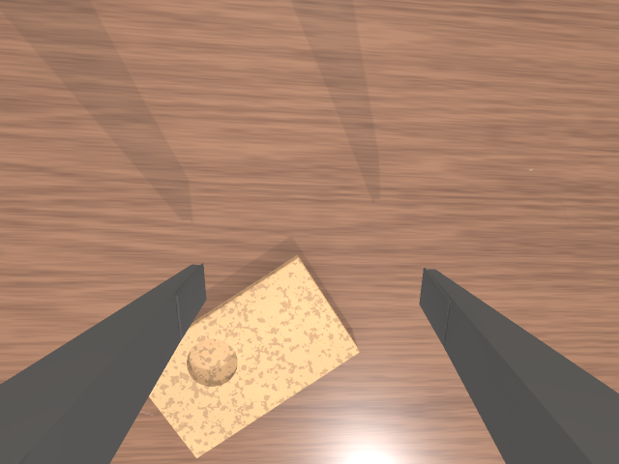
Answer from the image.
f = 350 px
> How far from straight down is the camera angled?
8 deg
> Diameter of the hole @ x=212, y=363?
23 mm
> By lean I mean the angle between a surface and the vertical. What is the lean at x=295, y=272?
90 deg
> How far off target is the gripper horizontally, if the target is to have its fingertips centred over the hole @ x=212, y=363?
61 mm
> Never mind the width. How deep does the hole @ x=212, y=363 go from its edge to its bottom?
5 mm
